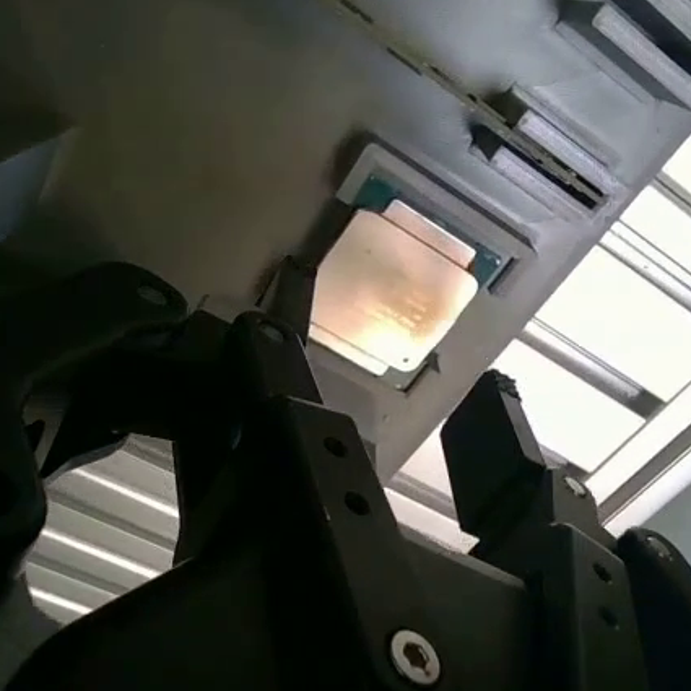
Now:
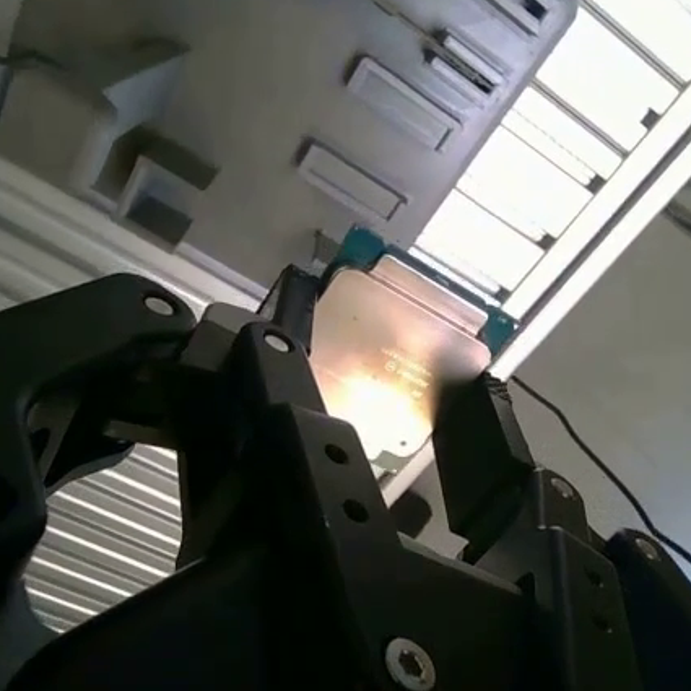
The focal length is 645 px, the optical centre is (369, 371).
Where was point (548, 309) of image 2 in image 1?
[648, 499]
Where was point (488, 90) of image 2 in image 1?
[593, 203]
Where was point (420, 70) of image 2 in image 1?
[465, 161]
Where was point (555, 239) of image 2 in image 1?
[666, 405]
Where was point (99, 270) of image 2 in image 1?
out of view
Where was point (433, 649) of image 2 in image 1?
on the gripper
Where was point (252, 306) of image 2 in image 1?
hidden
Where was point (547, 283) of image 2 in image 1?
[648, 463]
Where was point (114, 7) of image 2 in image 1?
out of view
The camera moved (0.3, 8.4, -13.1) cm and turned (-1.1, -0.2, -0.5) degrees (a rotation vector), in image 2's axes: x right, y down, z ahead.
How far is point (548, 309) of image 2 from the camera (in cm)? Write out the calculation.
Match in image 1: (648, 499)
Lens distortion: small
With the camera's turn undone = (648, 499) rotated by (1.1, 0.2, 0.5) degrees = (649, 489)
Shift in y = 489 - 309 = 180 px
Pixels from centre = 489 - 371 = 118 px
Depth = (focal length * move down - pixels from centre * move ahead) / shift = (645 * 8.4 - 118 * (-13.1)) / 180 = (5418 - (-1545.8)) / 180 = 6963.8 / 180 = 38.7 cm
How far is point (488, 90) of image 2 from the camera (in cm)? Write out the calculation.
Match in image 1: (593, 203)
Lens distortion: small
With the camera's turn undone = (593, 203) rotated by (1.1, 0.2, 0.5) degrees = (598, 191)
Shift in x = 598 - 488 = 110 px
Pixels from centre = 598 - 369 = 229 px
Depth = (focal length * move right - pixels from centre * move ahead) / shift = (645 * 0.3 - 229 * (-13.1)) / 110 = (193.5 - (-2999.9)) / 110 = 3193.4 / 110 = 29.0 cm
